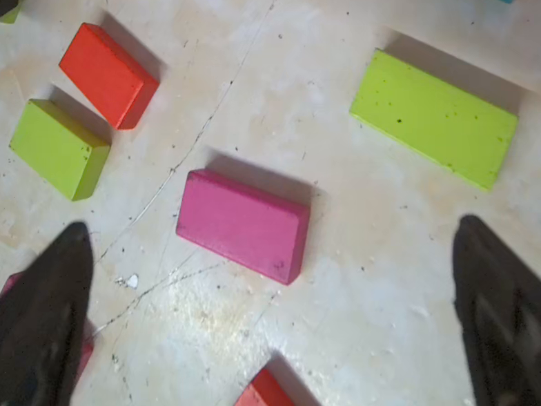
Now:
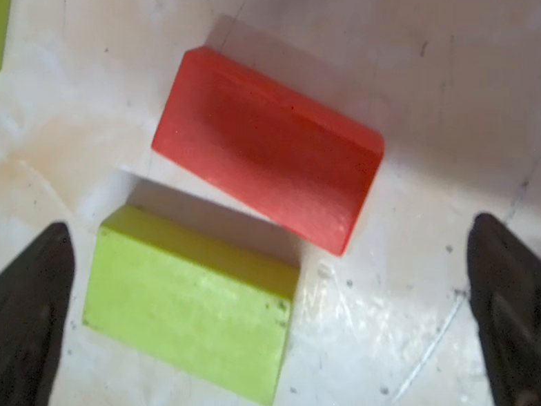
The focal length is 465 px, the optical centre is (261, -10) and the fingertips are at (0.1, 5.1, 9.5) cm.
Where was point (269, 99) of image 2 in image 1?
[110, 52]
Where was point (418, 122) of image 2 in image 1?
[175, 79]
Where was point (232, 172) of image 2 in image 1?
[88, 85]
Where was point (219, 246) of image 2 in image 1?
[78, 125]
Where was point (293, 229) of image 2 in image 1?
[102, 113]
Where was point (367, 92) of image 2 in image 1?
[158, 61]
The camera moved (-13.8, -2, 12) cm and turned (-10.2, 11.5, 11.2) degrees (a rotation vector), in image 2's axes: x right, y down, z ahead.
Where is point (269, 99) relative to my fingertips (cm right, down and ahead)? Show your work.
In image 1: (110, 52)
Lens distortion: small
With the camera's turn undone = (110, 52) rotated by (10.2, -11.5, -11.2) degrees = (10, 11)
Parallax in x = 10 - 269 = -259 px
Pixels from centre = 10 - 261 = -251 px
Depth = (focal length × move right - pixels from centre × move ahead) / parallax = (465 × (-13.8) - (-251) × 12) / (-259) = (-6417 - (-3012)) / (-259) = -3405 / (-259) = 13.1 cm
Right of the camera ≈ 0.2 cm
Down from the camera ≈ 2.9 cm
From the fingertips = (right, down, depth) - fingertips = (0.2, 2.9, 13.1) - (0.1, 5.1, 9.5) = (0.1, -2.2, 3.6) cm
Between the fingers? no
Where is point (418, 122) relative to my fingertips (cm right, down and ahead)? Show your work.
In image 1: (175, 79)
Lens distortion: small
With the camera's turn undone = (175, 79) rotated by (10.2, -11.5, -11.2) degrees = (89, 23)
Parallax in x = 89 - 418 = -329 px
Pixels from centre = 89 - 261 = -172 px
Depth = (focal length × move right - pixels from centre × move ahead) / parallax = (465 × (-13.8) - (-172) × 12) / (-329) = (-6417 - (-2064)) / (-329) = -4353 / (-329) = 13.2 cm
Right of the camera ≈ 4.5 cm
Down from the camera ≈ 3.5 cm
From the fingertips = (right, down, depth) - fingertips = (4.5, 3.5, 13.2) - (0.1, 5.1, 9.5) = (4.4, -1.6, 3.7) cm
Between the fingers? no
